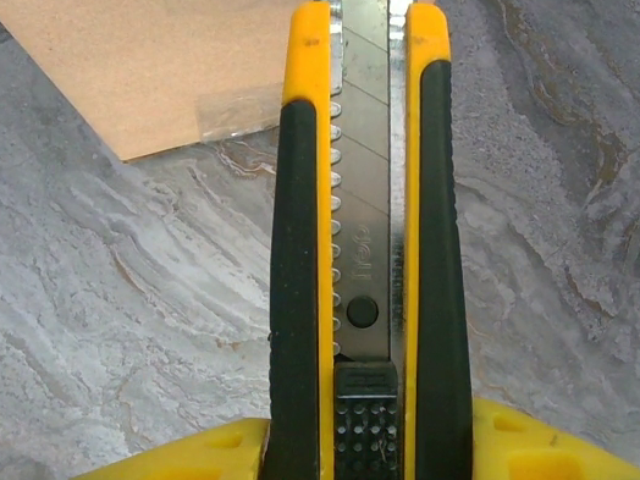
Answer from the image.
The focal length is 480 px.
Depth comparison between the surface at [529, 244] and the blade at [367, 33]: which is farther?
The surface at [529, 244].
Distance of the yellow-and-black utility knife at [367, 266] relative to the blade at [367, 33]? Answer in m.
Roughly 0.043 m.
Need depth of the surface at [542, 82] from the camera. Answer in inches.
Roughly 10.7 in.
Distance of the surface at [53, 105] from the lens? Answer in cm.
Roughly 24.3 cm.
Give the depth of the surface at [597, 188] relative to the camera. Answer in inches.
Roughly 10.5 in.
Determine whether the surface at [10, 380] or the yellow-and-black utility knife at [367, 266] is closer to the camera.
The yellow-and-black utility knife at [367, 266].
